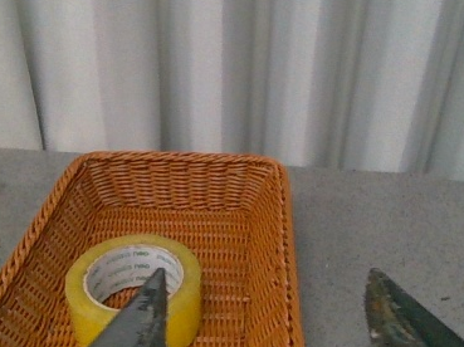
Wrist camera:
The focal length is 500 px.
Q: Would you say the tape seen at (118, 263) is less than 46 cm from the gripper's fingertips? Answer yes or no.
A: yes
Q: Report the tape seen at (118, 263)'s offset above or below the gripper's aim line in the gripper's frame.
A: down: 22.6 cm
